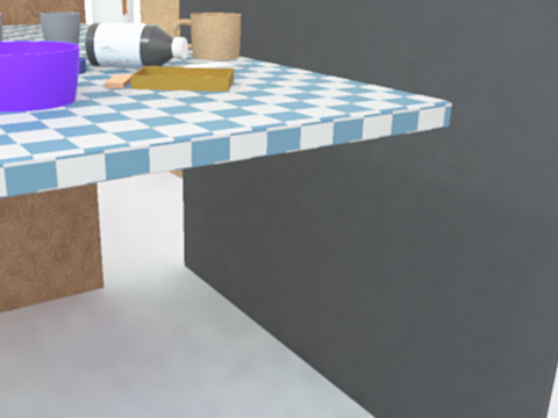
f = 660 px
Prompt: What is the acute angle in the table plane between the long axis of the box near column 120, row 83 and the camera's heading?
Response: 1 deg

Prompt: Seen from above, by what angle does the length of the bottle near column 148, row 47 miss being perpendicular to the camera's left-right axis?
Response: 79 deg

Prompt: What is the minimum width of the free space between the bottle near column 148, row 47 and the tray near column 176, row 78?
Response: 6 cm

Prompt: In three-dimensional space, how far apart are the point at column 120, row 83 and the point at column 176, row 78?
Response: 7 cm

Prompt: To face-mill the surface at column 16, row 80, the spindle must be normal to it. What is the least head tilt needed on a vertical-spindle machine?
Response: 82 deg

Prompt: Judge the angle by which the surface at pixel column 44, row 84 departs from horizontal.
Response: 81 deg

